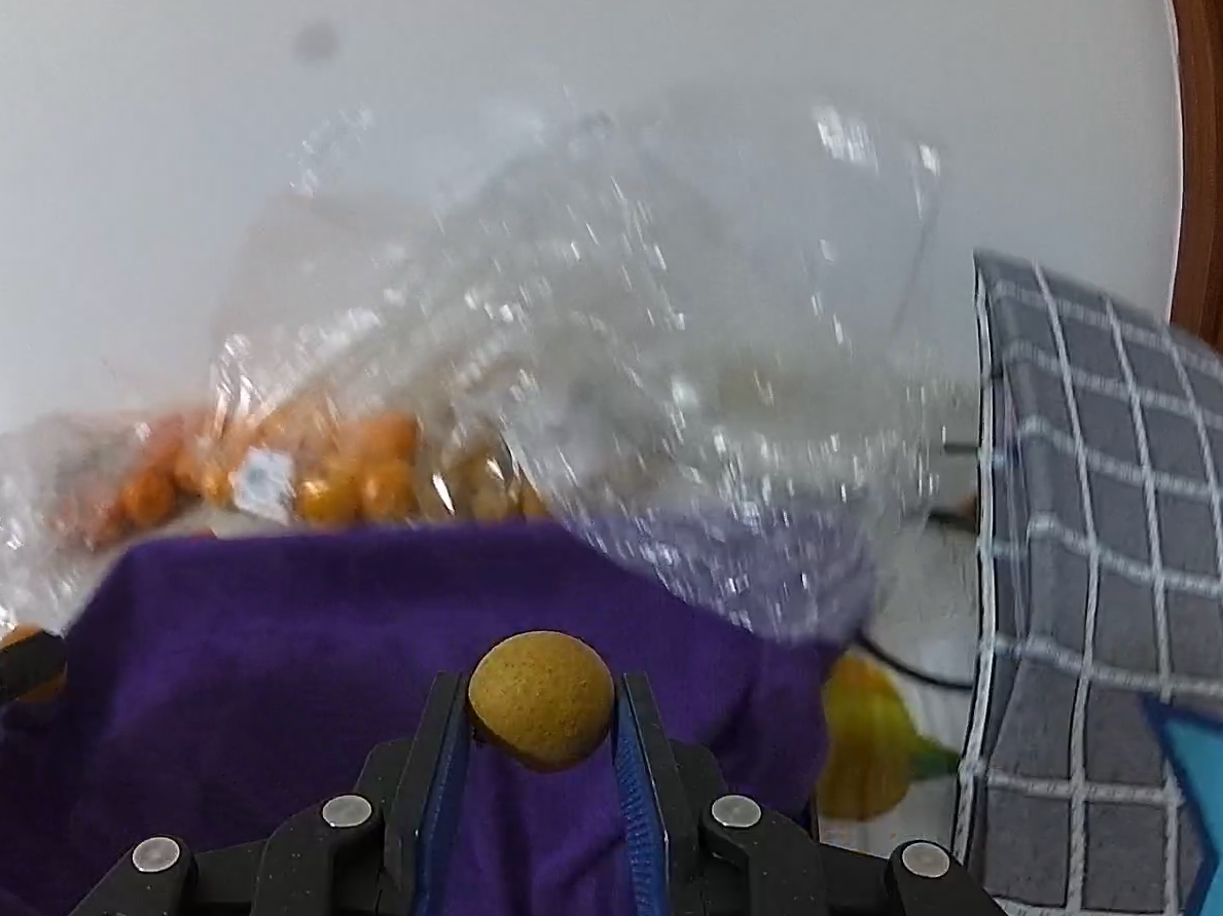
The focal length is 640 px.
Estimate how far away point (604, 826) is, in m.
0.18
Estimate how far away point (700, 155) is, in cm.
30.6
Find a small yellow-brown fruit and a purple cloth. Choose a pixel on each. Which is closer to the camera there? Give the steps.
Small yellow-brown fruit: at (542, 695), depth: about 11.3 cm
Purple cloth: at (234, 682), depth: about 25.5 cm
Comparison: 11.3 < 25.5
Closer: small yellow-brown fruit
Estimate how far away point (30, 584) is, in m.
0.32
